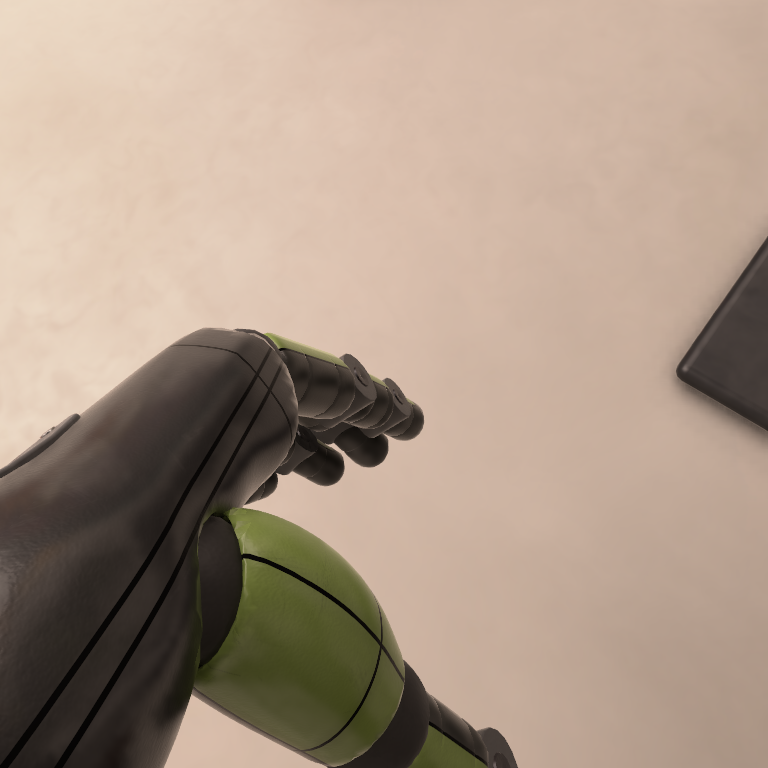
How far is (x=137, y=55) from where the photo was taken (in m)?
0.654

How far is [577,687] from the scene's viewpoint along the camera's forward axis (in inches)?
15.54

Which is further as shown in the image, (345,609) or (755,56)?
(755,56)

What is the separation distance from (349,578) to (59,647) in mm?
47

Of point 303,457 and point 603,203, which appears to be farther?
point 603,203

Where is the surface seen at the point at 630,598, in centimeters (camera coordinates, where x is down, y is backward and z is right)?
(13.4, -41.1, 15.4)

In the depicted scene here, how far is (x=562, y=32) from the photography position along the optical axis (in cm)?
60.3

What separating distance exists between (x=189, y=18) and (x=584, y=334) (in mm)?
514

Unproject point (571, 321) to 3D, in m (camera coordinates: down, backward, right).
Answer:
(-0.046, -0.489, 0.139)

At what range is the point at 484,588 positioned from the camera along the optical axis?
422 mm

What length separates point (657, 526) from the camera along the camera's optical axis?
42.6cm

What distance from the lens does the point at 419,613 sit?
1.380ft

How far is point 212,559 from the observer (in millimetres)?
94

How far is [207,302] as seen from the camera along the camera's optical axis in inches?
20.90

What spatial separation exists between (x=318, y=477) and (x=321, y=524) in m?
0.234

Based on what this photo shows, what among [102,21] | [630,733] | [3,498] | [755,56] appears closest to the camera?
[3,498]

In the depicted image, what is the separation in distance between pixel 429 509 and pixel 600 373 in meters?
0.157

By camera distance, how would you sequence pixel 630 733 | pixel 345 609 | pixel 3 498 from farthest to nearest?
pixel 630 733, pixel 345 609, pixel 3 498

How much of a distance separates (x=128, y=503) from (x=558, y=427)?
0.404m

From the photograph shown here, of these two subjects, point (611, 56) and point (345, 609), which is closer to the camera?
point (345, 609)

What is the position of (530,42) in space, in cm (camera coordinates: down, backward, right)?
(-31.3, -60.3, 13.4)

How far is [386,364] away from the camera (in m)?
0.492

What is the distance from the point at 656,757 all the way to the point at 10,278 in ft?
1.948
